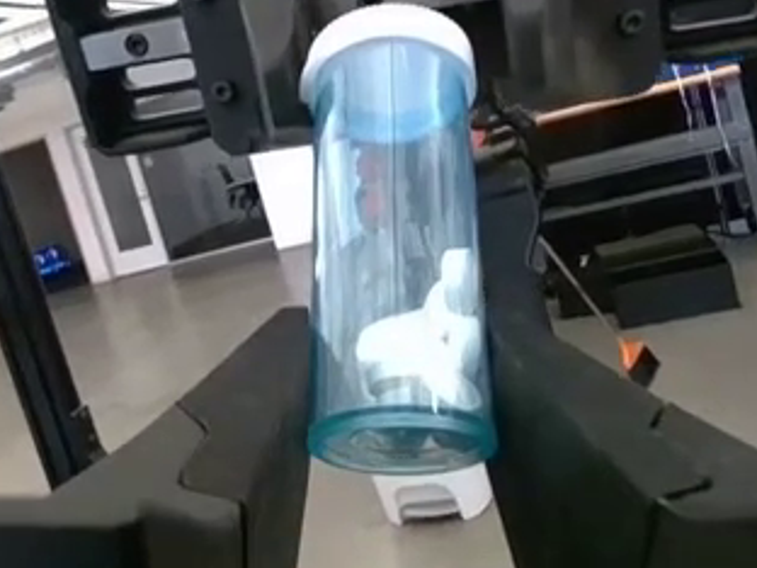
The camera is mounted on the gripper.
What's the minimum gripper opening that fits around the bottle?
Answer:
2.2cm
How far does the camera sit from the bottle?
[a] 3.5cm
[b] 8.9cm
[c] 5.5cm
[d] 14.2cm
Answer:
b
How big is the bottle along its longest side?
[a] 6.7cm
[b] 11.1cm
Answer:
a
